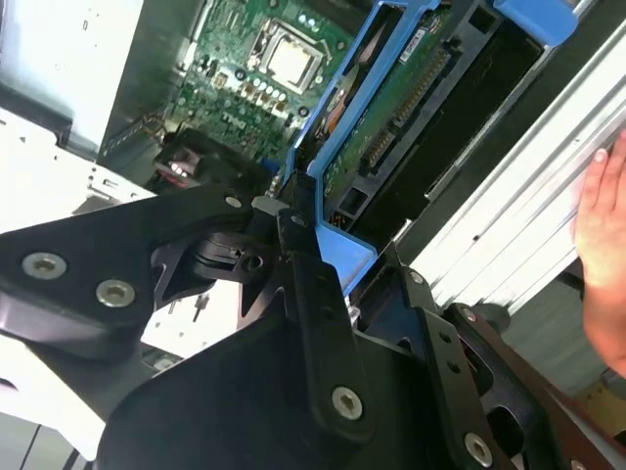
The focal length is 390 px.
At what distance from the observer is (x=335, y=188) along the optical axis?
0.454 ft

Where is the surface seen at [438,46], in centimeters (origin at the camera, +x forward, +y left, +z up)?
(10.4, -3.5, 5.0)

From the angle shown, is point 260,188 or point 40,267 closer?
point 40,267

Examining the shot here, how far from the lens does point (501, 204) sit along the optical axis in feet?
1.603

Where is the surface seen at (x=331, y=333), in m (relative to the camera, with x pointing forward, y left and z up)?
(0.078, -0.004, -0.020)

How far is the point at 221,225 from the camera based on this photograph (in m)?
0.107

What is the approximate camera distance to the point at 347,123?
148mm

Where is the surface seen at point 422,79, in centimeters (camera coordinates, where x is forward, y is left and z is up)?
(10.8, -3.1, 4.3)

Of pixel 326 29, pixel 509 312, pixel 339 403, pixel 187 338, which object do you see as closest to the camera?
pixel 339 403

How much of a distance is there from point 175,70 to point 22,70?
0.155 metres

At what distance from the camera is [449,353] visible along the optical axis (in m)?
0.092

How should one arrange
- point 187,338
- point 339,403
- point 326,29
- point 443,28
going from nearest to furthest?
point 339,403 < point 443,28 < point 326,29 < point 187,338

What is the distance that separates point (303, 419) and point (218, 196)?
68mm

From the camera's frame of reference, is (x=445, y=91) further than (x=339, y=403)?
Yes

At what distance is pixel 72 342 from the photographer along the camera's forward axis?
64 mm

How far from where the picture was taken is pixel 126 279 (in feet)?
0.237

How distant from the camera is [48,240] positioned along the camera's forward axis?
0.234 feet

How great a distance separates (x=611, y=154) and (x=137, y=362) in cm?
54.2

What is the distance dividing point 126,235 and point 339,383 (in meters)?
0.053

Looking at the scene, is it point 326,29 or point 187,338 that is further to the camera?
point 187,338

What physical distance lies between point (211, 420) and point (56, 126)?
29.8 centimetres

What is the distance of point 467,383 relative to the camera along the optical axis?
85 mm

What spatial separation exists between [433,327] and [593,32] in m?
0.239
